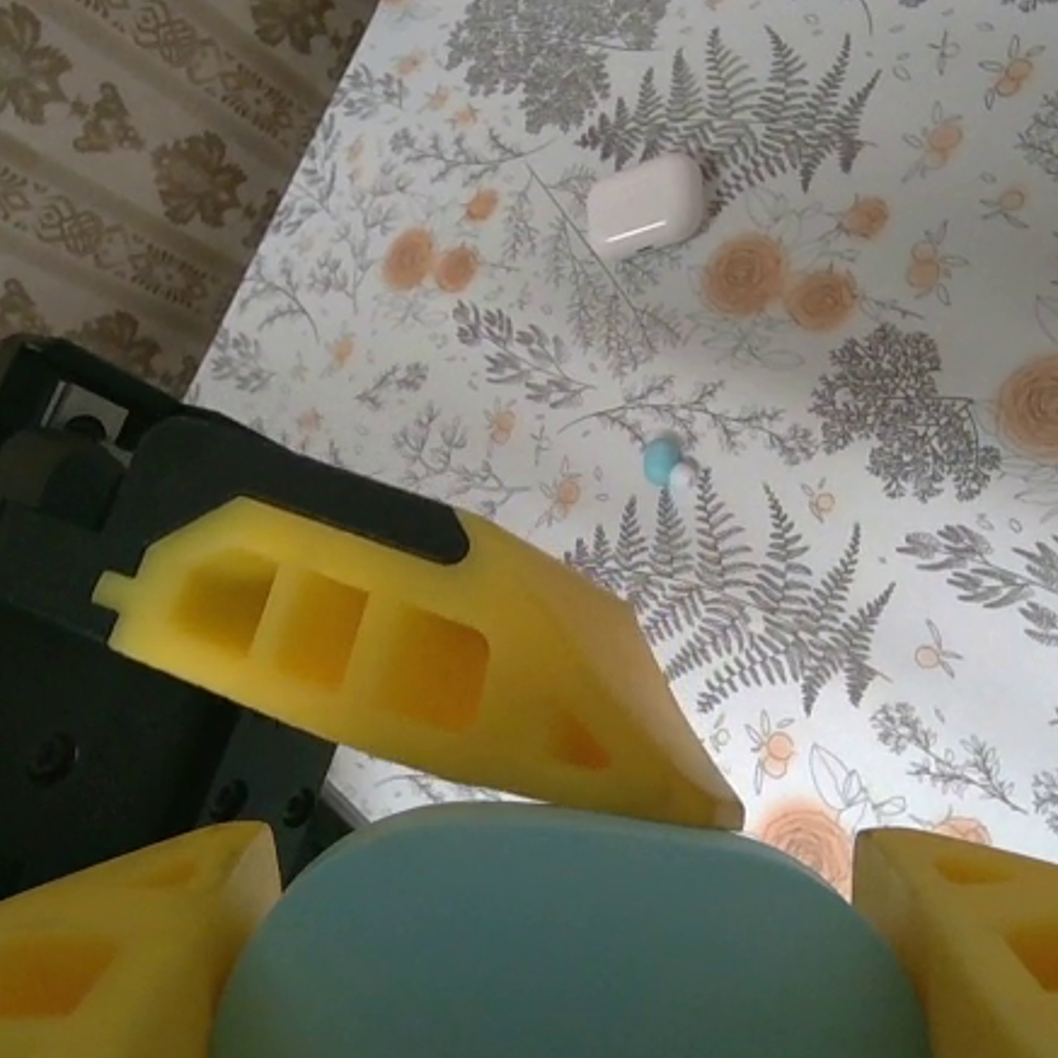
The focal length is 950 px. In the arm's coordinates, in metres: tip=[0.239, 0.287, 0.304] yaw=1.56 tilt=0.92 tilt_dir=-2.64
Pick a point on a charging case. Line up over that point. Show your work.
Charging case: at (562, 962)
Going straight down, the gripper lands at: (566, 872)
Gap right in the picture ≈ 0.010 m
Gap up in the picture ≈ -0.006 m
Picture right, in the arm's axes = (cos(yaw), sin(yaw)) = (cos(1.56), sin(1.56)) = (0.011, 1.000)
Picture up, in the arm's axes = (-sin(yaw), cos(yaw)) = (-1.000, 0.011)
Move = gap right × picture right + gap up × picture up = 0.010 × (0.011, 1.000) + (-0.006) × (-1.000, 0.011) = (0.006, 0.010) m
Goal = tip + move = (0.239, 0.287) + (0.006, 0.010) = (0.245, 0.297) m
Length of the move = √(0.006² + 0.010²) = 0.012 m
Lined up before the move (within 0.02 m)? 0.012 < 0.02, so yes
